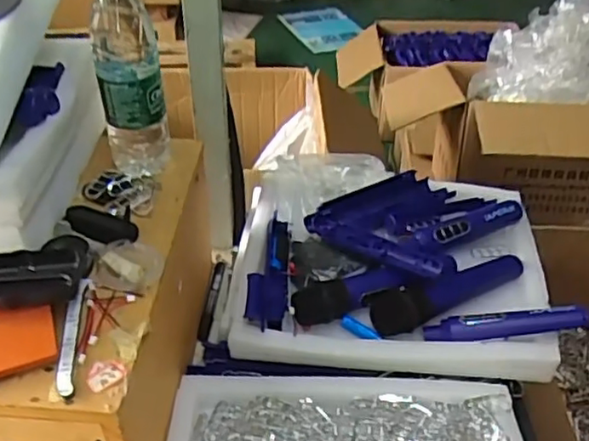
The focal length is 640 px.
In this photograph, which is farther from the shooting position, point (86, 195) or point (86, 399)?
point (86, 195)

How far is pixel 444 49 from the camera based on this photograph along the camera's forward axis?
2617 mm

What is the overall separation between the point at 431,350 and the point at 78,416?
37.5 centimetres

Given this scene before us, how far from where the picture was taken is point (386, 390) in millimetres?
684

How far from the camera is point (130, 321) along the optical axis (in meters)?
0.542

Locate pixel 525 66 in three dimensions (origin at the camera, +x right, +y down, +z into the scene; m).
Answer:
(0.587, -0.391, 1.633)

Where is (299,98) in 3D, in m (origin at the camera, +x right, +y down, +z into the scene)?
(0.011, -0.283, 1.474)

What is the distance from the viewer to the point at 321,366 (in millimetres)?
712

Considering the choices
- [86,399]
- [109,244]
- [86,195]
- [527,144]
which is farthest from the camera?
[527,144]

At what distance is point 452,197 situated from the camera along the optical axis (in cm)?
86.4

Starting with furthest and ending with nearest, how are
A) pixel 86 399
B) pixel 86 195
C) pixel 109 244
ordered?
pixel 86 195
pixel 109 244
pixel 86 399

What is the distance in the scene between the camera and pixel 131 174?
2.311 feet

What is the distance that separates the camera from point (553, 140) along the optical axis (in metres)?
1.344

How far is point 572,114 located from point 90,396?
1.278 meters

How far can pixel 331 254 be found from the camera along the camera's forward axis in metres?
0.774

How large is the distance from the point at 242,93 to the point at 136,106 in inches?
33.67

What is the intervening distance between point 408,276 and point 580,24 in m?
1.168

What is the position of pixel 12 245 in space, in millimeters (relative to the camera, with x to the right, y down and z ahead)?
(-244, 21, 547)

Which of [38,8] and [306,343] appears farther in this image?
[306,343]

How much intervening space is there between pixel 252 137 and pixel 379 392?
1003 millimetres

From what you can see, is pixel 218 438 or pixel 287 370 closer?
pixel 218 438

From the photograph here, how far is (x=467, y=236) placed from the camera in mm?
797

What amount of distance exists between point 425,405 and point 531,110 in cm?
96.7
